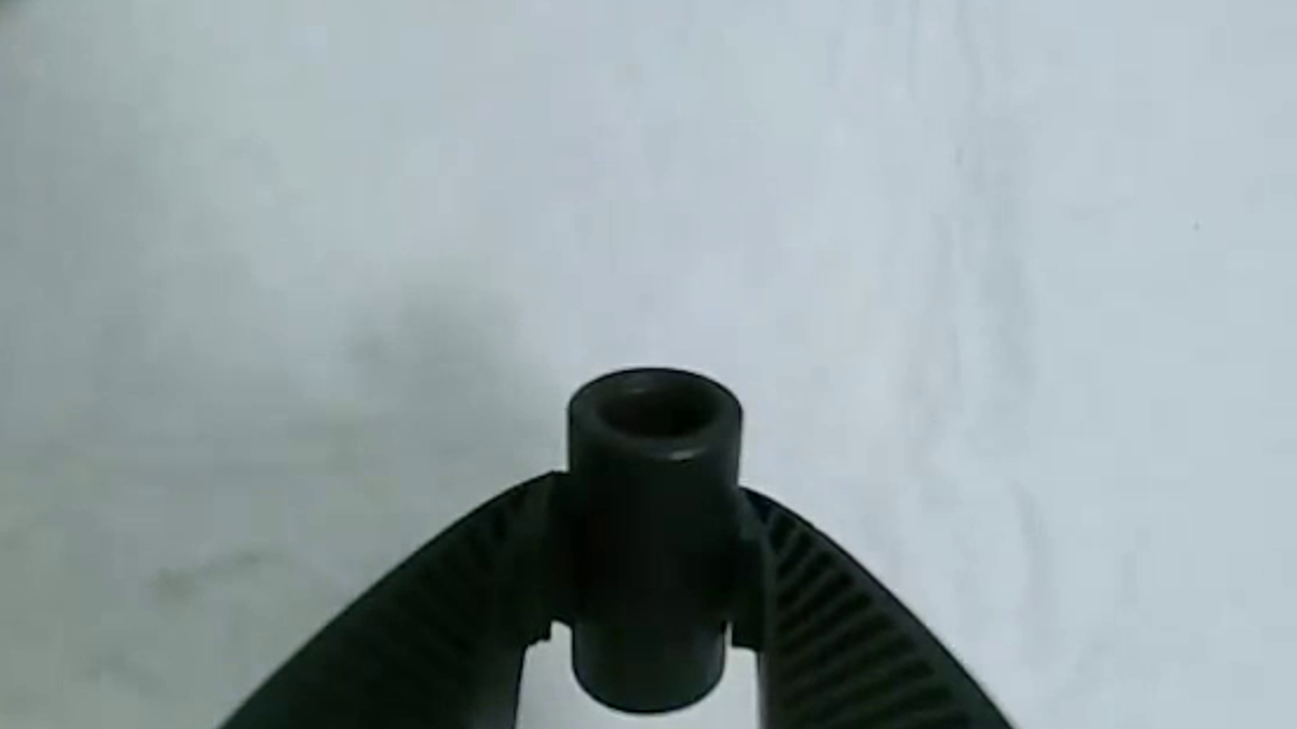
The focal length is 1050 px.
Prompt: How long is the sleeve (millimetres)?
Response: Approximately 43 mm.

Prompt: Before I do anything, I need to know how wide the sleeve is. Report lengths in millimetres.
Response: roughly 22 mm

